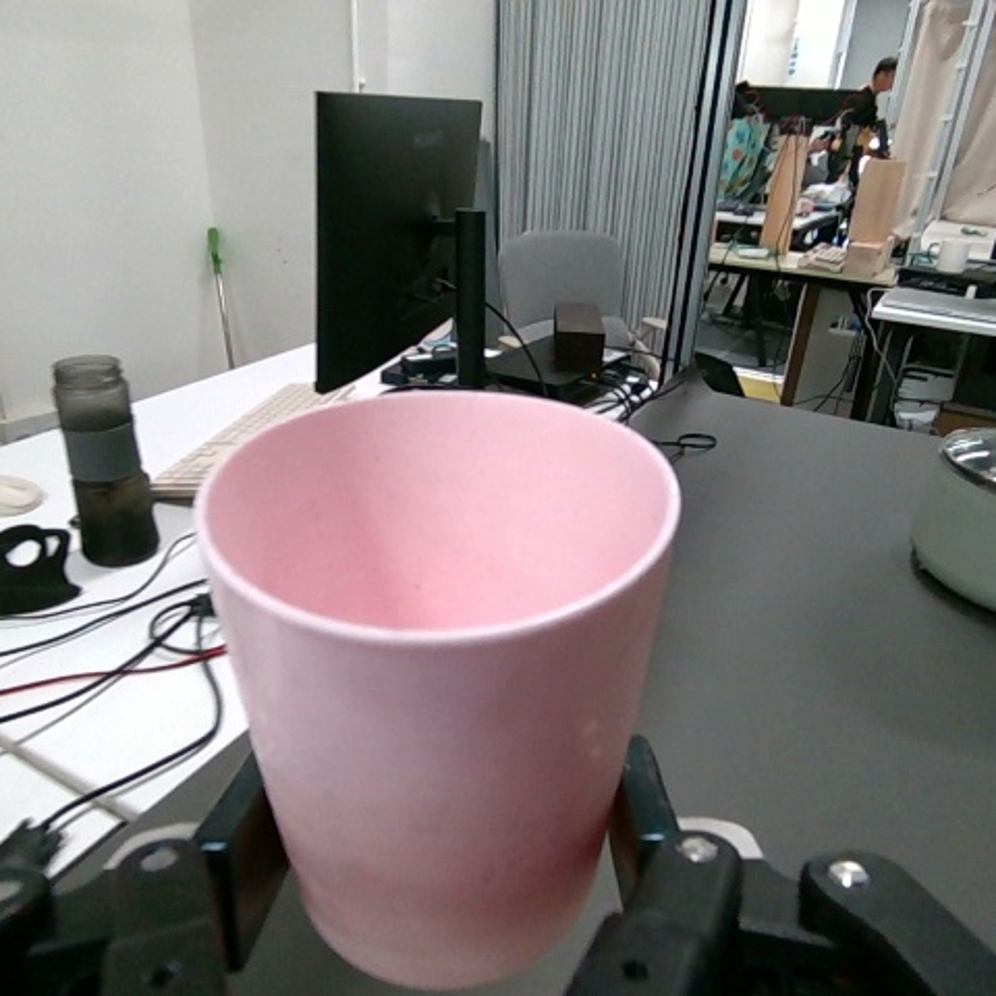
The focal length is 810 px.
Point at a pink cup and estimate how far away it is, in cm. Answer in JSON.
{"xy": [440, 565], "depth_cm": 16.1}
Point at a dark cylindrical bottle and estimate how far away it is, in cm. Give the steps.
Position in the image: (113, 492)
Opposite edges: (86, 355), (124, 565)
Size in the image = √((124 − 86)² + (565 − 355)²) = 213 px
True size ≈ 22.0 cm
Depth = focal length × true size / size in the image = 810 × 22.0 / 213 = 83.7 cm
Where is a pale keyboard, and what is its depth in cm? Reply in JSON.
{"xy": [177, 486], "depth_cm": 98.5}
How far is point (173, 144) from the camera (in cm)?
239.1
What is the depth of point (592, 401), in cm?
133.1
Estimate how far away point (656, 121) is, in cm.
233.5
